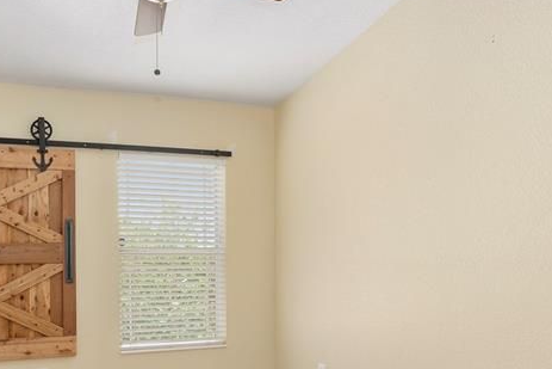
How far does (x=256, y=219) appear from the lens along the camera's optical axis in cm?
472

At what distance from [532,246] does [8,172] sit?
3141mm

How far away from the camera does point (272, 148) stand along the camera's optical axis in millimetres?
4869

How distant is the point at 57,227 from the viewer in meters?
3.88

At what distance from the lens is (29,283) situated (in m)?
3.70

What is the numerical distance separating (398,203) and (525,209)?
0.81m

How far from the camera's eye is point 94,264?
13.1 feet

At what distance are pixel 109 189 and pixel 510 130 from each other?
257 centimetres

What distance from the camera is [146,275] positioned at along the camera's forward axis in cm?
421

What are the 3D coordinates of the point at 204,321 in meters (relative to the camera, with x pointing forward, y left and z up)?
(4.41, 0.57, -1.09)

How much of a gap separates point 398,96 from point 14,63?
7.84 ft

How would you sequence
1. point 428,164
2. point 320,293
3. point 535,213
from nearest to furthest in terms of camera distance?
1. point 535,213
2. point 428,164
3. point 320,293

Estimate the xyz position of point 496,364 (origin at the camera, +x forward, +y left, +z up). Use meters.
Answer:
(2.91, -1.03, -0.87)

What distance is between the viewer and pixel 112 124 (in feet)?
13.8

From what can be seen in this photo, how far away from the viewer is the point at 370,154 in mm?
3819

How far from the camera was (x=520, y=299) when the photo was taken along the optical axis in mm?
2840

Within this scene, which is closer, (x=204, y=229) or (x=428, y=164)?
(x=428, y=164)

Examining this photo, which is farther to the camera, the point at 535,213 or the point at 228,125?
the point at 228,125

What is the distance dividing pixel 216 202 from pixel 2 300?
5.95ft

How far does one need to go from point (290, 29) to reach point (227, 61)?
0.49m

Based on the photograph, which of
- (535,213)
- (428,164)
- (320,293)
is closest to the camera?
(535,213)

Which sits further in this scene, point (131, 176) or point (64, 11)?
point (131, 176)

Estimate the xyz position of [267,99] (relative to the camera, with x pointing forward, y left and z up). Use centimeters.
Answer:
(476, 10, 66)
